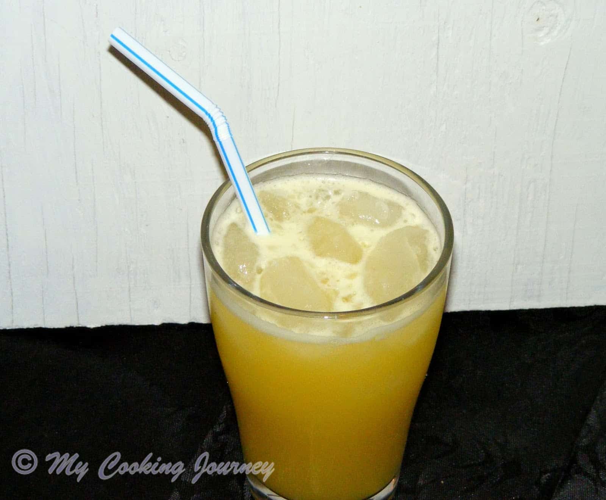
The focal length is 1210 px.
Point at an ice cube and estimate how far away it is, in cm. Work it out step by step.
Location: (391, 267)
Opposite edges: (378, 303), (406, 228)
Apparent size = √((406 - 378)² + (303 - 228)²) = 80 px
Physical size ≈ 2.5 cm
Distance = focal length · physical size / apparent size = 1210 · 2.5 / 80 = 37.8 cm
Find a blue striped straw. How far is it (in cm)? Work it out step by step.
Location: (205, 115)
Opposite edges: (120, 28), (269, 231)
Apparent size = √((269 - 120)² + (231 - 28)²) = 252 px
Physical size ≈ 8.2 cm
Distance = focal length · physical size / apparent size = 1210 · 8.2 / 252 = 39.4 cm
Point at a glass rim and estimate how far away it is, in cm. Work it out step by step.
Location: (345, 313)
Opposite edges: (202, 240), (453, 235)
Apparent size = √((453 - 202)² + (240 - 235)²) = 251 px
Physical size ≈ 7.8 cm
Distance = focal length · physical size / apparent size = 1210 · 7.8 / 251 = 37.6 cm
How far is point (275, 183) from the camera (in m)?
0.411
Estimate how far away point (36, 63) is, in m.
0.427
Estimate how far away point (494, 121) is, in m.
0.451
